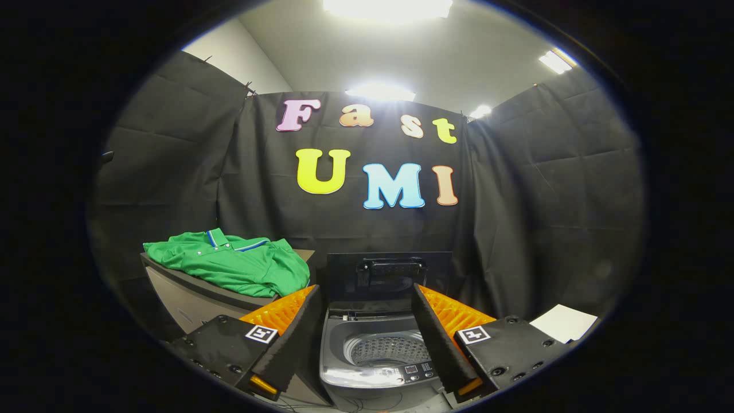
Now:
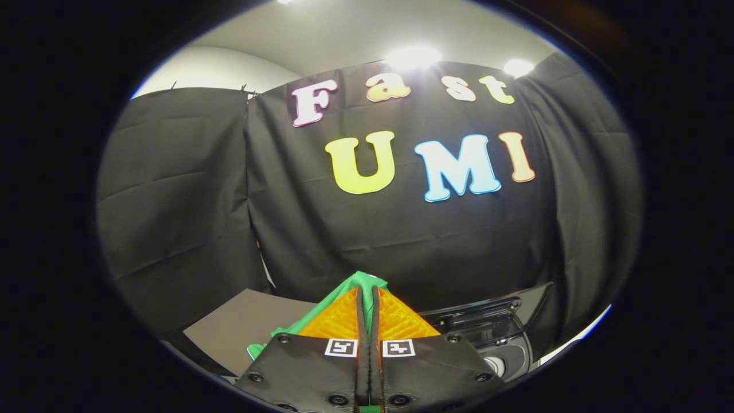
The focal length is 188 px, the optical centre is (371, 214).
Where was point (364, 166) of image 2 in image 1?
[322, 173]
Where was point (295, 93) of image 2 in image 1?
[286, 102]
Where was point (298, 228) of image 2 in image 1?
[255, 213]
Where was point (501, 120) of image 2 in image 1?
[438, 156]
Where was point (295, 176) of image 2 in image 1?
[265, 170]
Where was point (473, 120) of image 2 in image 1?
[415, 152]
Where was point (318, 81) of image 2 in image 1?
[307, 98]
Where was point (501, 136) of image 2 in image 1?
[434, 168]
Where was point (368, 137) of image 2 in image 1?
[330, 152]
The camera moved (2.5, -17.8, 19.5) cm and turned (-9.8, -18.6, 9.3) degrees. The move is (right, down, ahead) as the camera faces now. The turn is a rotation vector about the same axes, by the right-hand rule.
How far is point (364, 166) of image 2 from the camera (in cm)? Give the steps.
In image 1: (322, 173)
Lens distortion: too large to triangulate
Depth ~ 84.2 cm
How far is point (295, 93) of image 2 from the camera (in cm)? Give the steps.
In image 1: (286, 102)
Lens distortion: too large to triangulate
Depth ~ 79.8 cm
